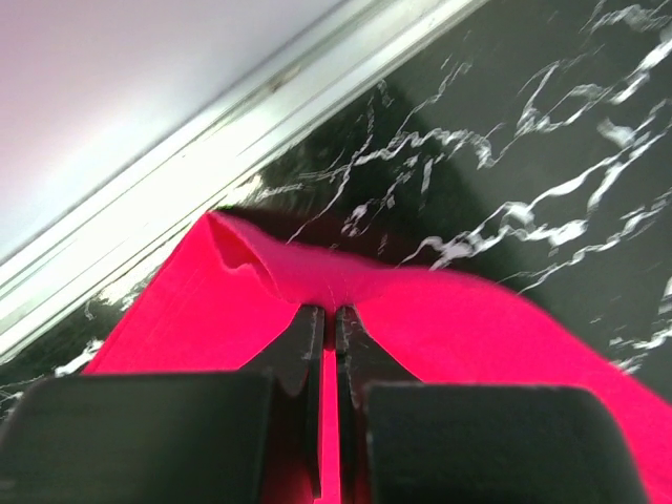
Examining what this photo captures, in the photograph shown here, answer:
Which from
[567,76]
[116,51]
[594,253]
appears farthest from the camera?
[594,253]

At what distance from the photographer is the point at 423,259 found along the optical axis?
251 mm

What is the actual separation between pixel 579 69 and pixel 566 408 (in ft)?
0.875

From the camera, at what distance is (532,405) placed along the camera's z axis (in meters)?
0.032

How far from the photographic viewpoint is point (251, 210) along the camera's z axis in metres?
0.237

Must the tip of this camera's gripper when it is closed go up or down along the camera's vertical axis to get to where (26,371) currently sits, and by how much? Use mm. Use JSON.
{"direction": "down", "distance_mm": 51}

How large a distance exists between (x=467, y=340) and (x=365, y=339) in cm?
14.4

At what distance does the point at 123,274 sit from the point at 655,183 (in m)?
0.330

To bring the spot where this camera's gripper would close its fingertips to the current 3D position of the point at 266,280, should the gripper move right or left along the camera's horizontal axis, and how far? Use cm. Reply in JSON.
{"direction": "left", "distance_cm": 3.9}

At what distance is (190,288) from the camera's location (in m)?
0.237

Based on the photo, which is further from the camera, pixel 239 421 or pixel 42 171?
pixel 42 171

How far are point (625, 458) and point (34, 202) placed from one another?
1.003 feet

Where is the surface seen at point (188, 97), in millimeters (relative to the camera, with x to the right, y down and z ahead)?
(-83, -89, 227)

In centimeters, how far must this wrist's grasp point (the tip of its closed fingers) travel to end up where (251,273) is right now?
9.5

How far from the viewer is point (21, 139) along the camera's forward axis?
0.223 m

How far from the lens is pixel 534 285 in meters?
0.260

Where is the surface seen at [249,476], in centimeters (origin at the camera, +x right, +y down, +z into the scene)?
(-0.8, 1.9, 3.6)

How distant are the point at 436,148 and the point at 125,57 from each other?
6.97 inches

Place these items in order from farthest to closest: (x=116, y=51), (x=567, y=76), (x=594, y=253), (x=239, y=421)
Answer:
(x=594, y=253) → (x=567, y=76) → (x=116, y=51) → (x=239, y=421)

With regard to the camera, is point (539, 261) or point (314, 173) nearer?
point (314, 173)

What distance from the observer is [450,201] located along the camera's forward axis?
9.63 inches

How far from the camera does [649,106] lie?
243 millimetres

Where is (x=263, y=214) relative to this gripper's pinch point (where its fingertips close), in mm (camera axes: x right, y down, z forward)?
(-41, -43, 89)

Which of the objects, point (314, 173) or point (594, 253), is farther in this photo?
point (594, 253)

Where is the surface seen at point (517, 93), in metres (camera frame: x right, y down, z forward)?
(0.104, -0.094, 0.236)

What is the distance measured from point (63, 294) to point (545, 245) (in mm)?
296

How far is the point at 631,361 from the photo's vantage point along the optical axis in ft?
0.904
